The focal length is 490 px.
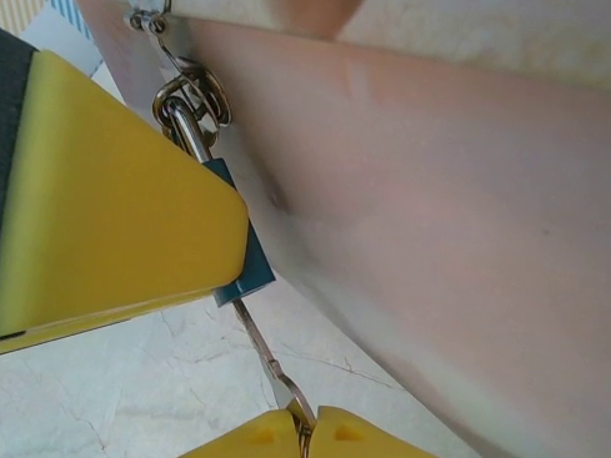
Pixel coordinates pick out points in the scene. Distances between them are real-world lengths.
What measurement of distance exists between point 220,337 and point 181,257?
17.6 cm

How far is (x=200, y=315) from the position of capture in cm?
25.6

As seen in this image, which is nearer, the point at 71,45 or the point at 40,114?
the point at 40,114

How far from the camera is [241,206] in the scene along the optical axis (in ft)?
0.270

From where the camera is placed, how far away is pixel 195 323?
0.255 meters

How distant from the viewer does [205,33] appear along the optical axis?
83 mm

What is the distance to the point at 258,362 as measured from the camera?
217 millimetres

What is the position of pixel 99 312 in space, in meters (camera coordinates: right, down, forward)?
(-0.027, 0.011, 0.062)

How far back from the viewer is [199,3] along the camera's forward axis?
0.074 meters

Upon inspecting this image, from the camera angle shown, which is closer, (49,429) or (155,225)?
(155,225)

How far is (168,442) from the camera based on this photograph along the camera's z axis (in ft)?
0.732

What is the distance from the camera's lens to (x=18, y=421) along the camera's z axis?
30.5 centimetres

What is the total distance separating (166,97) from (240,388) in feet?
0.510

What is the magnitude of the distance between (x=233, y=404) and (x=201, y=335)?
0.047 metres

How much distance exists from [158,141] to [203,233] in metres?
0.015

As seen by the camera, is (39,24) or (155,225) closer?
(155,225)

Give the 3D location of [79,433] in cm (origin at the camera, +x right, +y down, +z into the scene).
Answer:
(-12.6, 11.4, 26.3)

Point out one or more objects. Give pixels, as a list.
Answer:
- thin dark-grey metal key (261,348)
